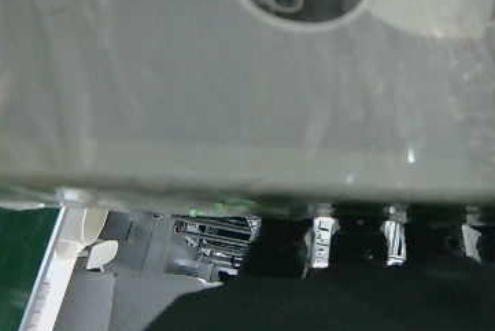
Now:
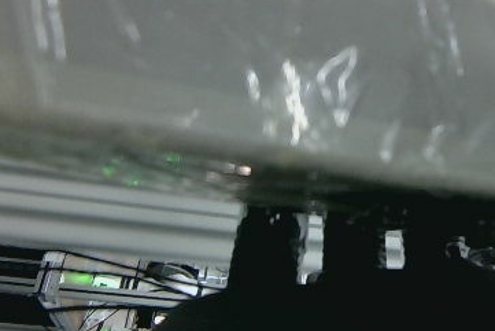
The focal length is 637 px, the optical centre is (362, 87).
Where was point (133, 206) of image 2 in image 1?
out of view
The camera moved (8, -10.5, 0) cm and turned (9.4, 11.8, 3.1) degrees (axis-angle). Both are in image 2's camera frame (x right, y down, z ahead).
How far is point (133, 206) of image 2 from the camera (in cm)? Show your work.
Same point in image 1: out of view, so can't triangulate
Estimated depth ~ 45.8 cm
